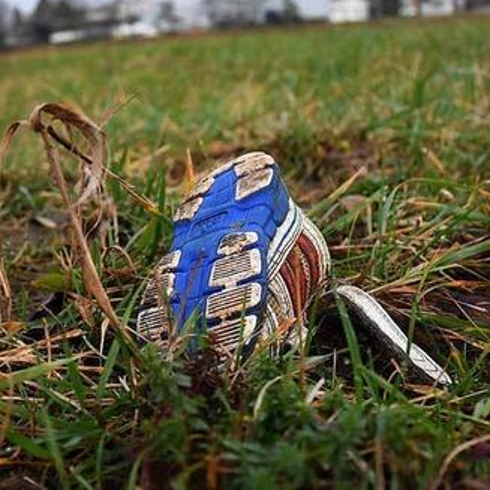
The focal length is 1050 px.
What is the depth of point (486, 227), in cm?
86.1
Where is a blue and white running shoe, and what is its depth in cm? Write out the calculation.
Position in the image: (253, 270)
Opposite edges: (176, 234), (448, 375)
Size in the image = sqrt((448 - 176)^2 + (375 - 234)^2) = 306 px
True size ≈ 20.0 cm
Distance = focal length * true size / size in the image = 1050 * 20.0 / 306 = 68.6 cm
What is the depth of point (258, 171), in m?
0.74
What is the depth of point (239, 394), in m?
0.59
